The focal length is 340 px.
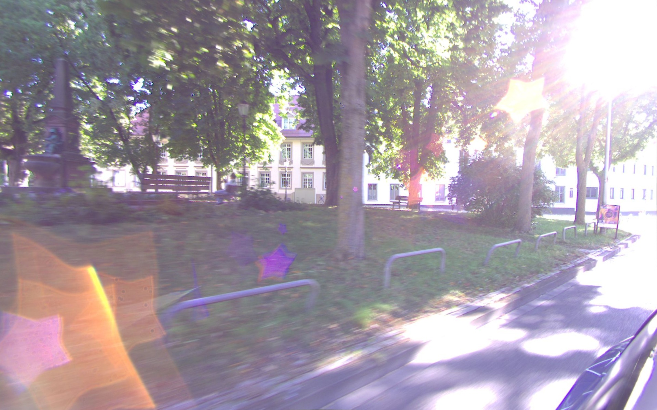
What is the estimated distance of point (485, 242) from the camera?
9.34 m

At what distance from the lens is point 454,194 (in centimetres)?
1452

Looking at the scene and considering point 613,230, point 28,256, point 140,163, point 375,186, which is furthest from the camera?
point 375,186

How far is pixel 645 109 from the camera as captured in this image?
2098cm

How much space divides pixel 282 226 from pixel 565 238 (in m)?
9.10

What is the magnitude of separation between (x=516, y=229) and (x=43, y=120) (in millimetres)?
17359

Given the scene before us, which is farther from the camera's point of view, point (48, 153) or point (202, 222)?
point (48, 153)

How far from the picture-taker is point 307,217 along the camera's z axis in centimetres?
929

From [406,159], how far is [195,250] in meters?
21.5

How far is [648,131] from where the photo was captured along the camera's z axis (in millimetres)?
24769

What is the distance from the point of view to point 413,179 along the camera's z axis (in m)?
24.4

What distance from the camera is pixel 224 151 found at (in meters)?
25.1

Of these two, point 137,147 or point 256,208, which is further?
point 137,147

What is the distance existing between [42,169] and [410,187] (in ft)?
67.4

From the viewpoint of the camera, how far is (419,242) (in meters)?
8.47

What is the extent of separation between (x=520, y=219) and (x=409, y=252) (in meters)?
7.01

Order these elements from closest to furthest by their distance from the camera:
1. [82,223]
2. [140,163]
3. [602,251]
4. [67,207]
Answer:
[82,223]
[67,207]
[602,251]
[140,163]

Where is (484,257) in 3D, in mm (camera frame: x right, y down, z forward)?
(3423, 1166, 7237)

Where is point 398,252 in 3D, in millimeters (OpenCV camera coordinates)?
(1504, 1000, 6886)

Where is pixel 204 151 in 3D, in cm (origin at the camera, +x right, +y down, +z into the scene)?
(-853, -341, 2418)

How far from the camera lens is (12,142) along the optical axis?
83.2 feet

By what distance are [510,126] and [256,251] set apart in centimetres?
2007
